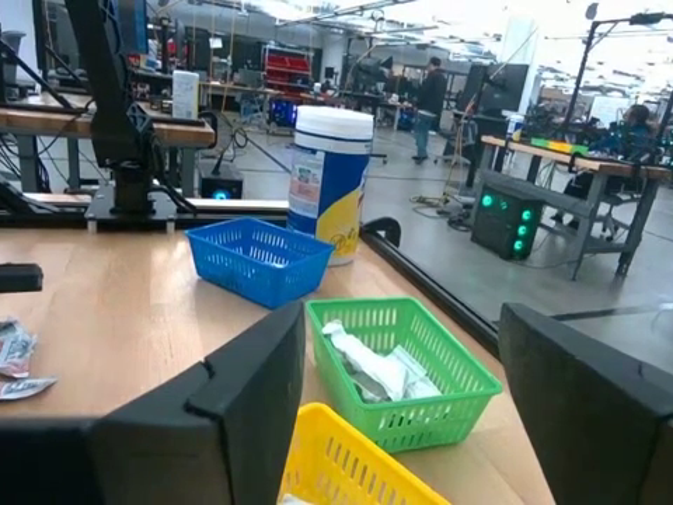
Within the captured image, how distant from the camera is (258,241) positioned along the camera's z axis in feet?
2.156

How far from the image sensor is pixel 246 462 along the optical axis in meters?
0.070

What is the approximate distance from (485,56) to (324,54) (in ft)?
4.839

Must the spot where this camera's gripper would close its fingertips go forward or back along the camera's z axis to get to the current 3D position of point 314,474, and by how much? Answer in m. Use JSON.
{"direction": "forward", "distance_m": 0.173}

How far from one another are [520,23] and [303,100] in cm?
198.6

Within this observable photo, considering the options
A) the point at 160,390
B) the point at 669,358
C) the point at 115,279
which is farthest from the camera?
the point at 669,358

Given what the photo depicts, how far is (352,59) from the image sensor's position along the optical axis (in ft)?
13.779

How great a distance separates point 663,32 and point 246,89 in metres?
3.258

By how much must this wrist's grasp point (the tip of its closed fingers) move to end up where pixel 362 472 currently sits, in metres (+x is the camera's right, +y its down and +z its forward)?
(0.000, 0.107, 0.151)

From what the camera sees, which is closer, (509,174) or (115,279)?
(115,279)

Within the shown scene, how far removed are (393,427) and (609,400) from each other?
0.937 ft

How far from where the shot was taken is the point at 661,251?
11.893 feet

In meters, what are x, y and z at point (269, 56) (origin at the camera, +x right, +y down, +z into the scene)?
(-0.563, -1.663, 3.896)

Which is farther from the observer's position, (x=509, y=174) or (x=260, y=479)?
(x=509, y=174)

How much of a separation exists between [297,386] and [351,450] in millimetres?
188

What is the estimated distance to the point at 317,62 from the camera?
4.188 meters

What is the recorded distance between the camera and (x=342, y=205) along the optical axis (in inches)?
25.55

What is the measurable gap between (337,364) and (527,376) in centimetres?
27.7

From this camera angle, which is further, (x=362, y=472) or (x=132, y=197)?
(x=132, y=197)

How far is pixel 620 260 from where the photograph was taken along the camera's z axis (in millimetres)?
3105

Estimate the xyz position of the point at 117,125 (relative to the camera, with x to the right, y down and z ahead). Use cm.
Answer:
(-29.7, -17.2, 62.7)

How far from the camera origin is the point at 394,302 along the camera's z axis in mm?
446

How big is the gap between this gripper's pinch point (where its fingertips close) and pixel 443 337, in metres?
0.314

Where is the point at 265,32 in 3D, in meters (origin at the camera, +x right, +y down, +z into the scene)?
(-0.607, -1.891, 3.945)

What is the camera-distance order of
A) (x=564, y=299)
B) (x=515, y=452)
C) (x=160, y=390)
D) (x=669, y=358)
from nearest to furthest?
1. (x=160, y=390)
2. (x=515, y=452)
3. (x=669, y=358)
4. (x=564, y=299)

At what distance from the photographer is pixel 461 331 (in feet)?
1.807

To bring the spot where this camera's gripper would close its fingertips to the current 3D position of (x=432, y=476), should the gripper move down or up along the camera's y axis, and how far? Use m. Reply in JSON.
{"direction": "down", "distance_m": 0.148}
